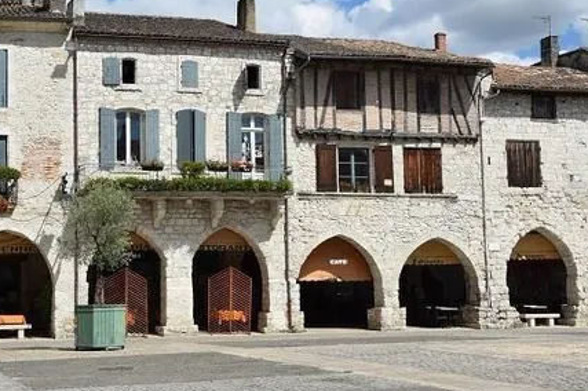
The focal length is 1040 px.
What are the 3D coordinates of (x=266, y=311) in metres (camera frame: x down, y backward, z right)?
(3.53, -31.74, -0.84)

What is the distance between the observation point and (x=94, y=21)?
1250 inches

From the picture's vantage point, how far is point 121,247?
976 inches

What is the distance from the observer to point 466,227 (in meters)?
34.2

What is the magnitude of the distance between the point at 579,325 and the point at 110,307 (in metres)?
18.0

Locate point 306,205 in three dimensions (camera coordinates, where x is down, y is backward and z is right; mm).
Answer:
(316, -32199, 378)

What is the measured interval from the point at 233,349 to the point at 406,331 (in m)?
10.2

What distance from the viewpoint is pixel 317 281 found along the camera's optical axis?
1381 inches

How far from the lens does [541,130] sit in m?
35.4

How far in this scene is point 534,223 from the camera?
115ft

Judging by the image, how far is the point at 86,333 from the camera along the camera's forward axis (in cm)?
2349

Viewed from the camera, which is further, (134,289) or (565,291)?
(565,291)

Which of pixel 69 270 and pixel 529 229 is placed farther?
pixel 529 229

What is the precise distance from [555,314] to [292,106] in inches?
463

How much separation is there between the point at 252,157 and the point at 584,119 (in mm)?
12131

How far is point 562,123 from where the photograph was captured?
35.7 metres

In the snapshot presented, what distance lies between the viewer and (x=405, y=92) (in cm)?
3345

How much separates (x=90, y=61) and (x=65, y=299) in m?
6.96

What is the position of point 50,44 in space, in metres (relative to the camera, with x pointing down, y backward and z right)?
(-4.39, -29.71, -7.10)

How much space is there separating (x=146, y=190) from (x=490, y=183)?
11.9 m
